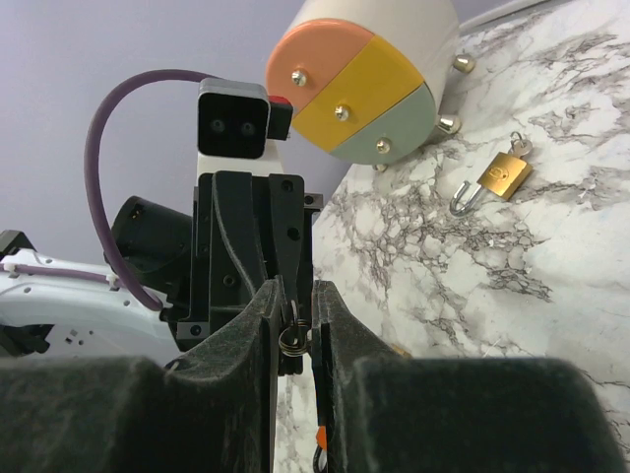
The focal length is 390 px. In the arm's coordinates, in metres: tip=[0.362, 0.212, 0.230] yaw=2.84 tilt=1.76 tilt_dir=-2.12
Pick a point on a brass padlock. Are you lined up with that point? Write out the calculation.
Brass padlock: pixel (506, 172)
Spot straight below the gripper: (595, 460)
Error right in the picture ~ 0.081 m, after correcting for the viewing angle (in raw pixels, the point is left of the landing spot)
Error up in the picture ~ 0.236 m
Picture right, in the arm's axes = (cos(yaw), sin(yaw)) = (cos(2.84), sin(2.84)) = (-0.955, 0.297)
Picture up, in the arm's axes = (-sin(yaw), cos(yaw)) = (-0.297, -0.955)
Move = error right * picture right + error up * picture up = 0.081 * (-0.955, 0.297) + 0.236 * (-0.297, -0.955) = (-0.147, -0.201) m
Goal = tip + move = (0.362, 0.212) + (-0.147, -0.201) = (0.215, 0.011) m
Distance to move = sqrt((-0.147)**2 + (-0.201)**2) = 0.249 m
Lined up (within 0.02 m)? 0.249 >= 0.02, so no
